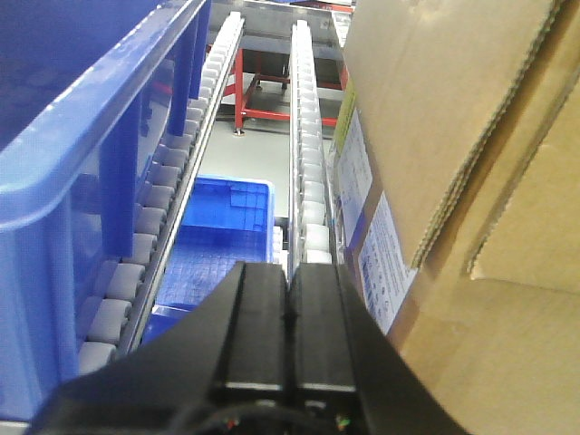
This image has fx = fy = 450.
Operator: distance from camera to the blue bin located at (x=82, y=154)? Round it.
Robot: roughly 15 cm
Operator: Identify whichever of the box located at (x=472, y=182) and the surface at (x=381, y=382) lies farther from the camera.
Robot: the box located at (x=472, y=182)
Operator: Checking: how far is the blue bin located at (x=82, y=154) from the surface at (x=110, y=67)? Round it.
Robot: roughly 7 cm
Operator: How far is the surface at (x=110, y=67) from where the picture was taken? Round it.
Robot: roughly 20 cm
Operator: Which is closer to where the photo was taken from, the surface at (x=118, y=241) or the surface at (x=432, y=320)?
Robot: the surface at (x=432, y=320)
